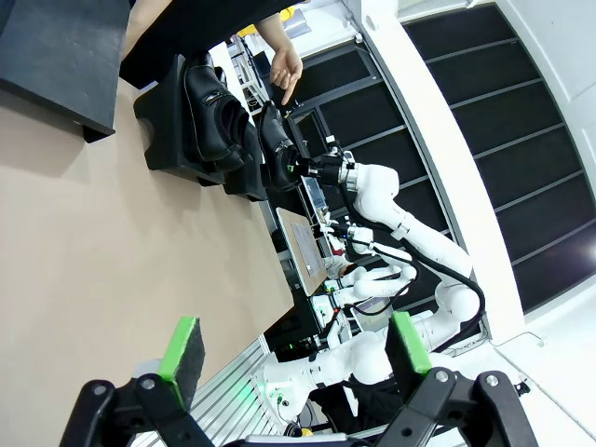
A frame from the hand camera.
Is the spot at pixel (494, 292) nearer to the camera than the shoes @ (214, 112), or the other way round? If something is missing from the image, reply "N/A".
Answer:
The shoes @ (214, 112)
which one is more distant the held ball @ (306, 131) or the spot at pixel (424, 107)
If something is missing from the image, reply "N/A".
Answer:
N/A
